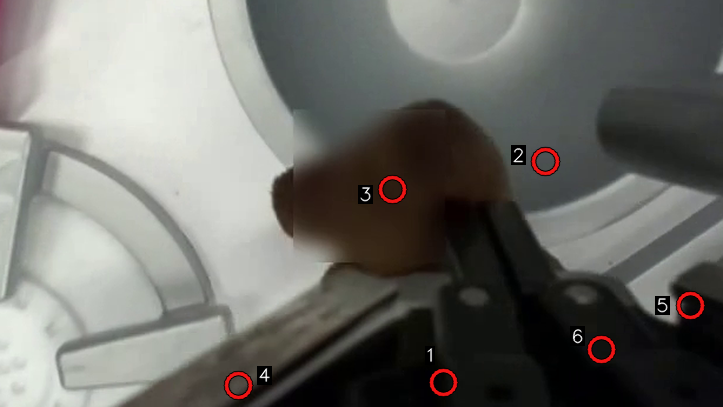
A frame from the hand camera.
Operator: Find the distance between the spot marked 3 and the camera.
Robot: 16.6 centimetres
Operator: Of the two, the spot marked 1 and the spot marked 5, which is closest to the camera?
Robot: the spot marked 1
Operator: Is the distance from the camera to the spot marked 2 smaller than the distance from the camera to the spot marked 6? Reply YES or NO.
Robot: NO
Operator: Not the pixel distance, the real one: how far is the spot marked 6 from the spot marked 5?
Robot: 2.2 centimetres
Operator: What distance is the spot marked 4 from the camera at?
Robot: 10.6 centimetres
